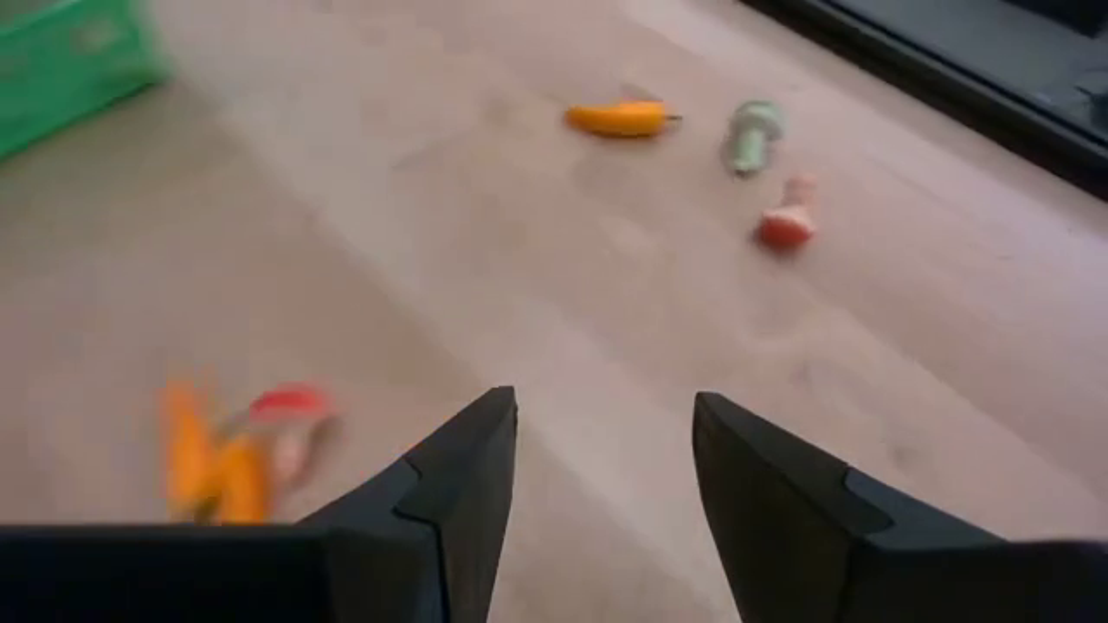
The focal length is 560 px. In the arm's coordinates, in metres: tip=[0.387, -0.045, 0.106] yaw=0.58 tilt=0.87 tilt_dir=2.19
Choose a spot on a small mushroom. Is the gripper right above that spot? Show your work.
Small mushroom: at (759, 118)
Where the gripper would land: (600, 516)
Gap right in the image ≈ 0.088 m
Gap up in the image ≈ 0.190 m
Image right, in the arm's axes = (cos(yaw), sin(yaw)) = (cos(0.58), sin(0.58)) = (0.836, 0.548)
Image up, in the arm's axes = (-sin(yaw), cos(yaw)) = (-0.548, 0.836)
Move = gap right × image right + gap up × image up = 0.088 × (0.836, 0.548) + 0.190 × (-0.548, 0.836) = (-0.031, 0.207) m
New position = tip + move = (0.387, -0.045) + (-0.031, 0.207) = (0.356, 0.162) m
Length of the move = √((-0.031)² + 0.207²) = 0.209 m
Lined up (within 0.02 m)? 0.209 ≥ 0.02, so no
